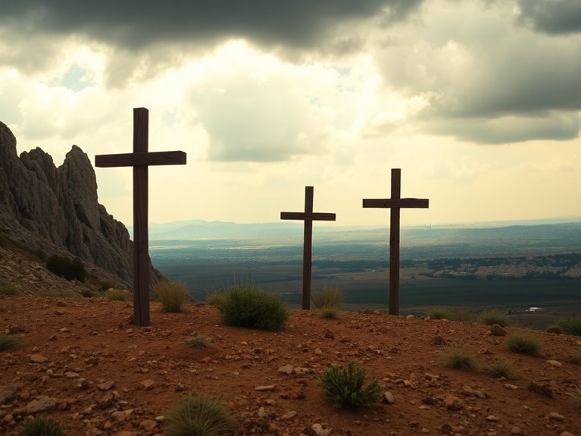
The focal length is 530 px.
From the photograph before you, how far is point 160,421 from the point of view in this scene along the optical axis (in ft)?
21.1

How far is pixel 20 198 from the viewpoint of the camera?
129 ft

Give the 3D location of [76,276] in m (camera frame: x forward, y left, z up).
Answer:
(26.64, 10.90, -2.97)

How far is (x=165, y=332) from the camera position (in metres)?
10.1

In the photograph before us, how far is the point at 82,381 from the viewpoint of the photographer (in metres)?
7.37

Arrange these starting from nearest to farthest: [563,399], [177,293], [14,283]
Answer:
[563,399]
[177,293]
[14,283]

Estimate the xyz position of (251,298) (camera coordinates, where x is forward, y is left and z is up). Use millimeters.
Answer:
(11211, 843, -1711)

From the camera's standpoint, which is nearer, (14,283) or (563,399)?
(563,399)

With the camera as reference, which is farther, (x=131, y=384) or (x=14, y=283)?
(x=14, y=283)

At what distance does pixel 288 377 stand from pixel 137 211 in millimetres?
4981

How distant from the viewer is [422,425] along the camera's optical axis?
267 inches

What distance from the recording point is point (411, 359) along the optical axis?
9489 millimetres

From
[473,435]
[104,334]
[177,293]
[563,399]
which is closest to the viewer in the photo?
[473,435]

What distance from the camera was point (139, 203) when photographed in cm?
1092

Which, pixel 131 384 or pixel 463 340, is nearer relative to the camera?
pixel 131 384

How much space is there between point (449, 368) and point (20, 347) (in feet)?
23.6

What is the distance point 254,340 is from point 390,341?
2.87 meters

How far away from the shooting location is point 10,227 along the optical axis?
3124 centimetres

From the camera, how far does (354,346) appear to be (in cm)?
1012

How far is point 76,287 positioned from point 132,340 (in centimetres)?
1625

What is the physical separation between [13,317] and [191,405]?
645cm

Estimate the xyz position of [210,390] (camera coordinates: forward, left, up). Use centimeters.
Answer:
(730, 111, -239)

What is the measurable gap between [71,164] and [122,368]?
44719 millimetres
